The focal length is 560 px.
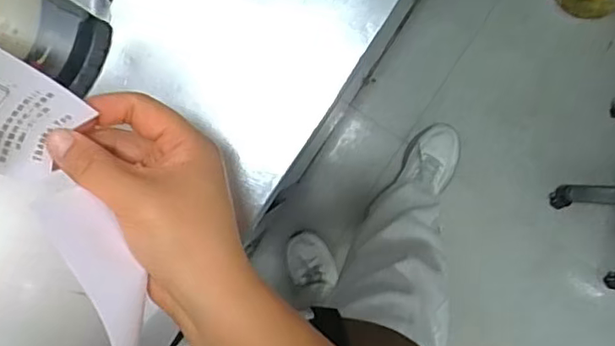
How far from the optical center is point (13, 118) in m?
0.273

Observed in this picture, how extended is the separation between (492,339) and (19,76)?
1.140m

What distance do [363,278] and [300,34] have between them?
0.448 metres

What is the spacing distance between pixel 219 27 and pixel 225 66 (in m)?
0.028

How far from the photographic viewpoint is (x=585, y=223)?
3.957ft

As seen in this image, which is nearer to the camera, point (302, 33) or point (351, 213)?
point (302, 33)

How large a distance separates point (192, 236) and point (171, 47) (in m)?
0.164

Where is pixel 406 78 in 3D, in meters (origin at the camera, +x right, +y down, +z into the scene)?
(0.216, -0.204, 1.199)

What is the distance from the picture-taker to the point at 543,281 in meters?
1.237

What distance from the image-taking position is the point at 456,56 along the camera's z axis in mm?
1200

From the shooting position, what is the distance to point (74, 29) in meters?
0.391

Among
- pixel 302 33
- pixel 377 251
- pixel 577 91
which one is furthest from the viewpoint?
pixel 577 91

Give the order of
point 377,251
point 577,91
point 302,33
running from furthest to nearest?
point 577,91 > point 377,251 > point 302,33

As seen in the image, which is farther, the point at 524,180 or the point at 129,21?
the point at 524,180

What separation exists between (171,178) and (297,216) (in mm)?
905

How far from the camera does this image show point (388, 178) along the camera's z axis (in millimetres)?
1187

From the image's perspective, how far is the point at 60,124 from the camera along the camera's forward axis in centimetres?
29.3

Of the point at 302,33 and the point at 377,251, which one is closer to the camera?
the point at 302,33

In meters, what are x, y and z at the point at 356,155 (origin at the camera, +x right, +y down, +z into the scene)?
(0.106, -0.037, 1.189)

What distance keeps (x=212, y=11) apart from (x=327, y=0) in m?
0.081

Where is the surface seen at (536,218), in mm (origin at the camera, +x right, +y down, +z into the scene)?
(507, 100, 1219)

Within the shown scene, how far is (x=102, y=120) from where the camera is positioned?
1.002ft

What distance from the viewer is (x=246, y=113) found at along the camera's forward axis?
0.393 m
